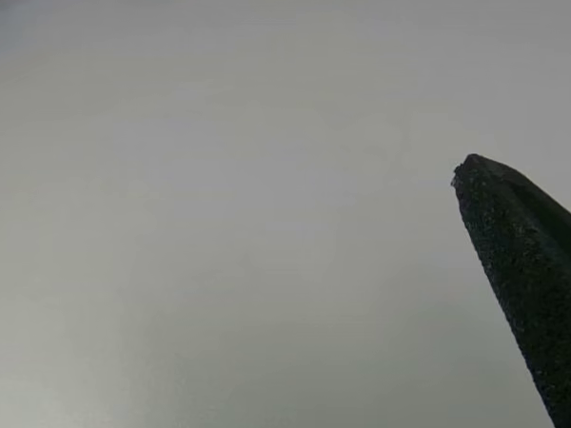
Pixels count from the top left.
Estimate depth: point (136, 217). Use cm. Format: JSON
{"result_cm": 28.9}
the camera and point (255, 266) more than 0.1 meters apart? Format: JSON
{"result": true}
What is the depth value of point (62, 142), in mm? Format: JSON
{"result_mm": 330}
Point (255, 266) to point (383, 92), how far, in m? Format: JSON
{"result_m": 0.143}
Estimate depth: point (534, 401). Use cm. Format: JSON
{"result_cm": 23.0}
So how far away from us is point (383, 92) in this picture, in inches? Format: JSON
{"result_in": 14.0}
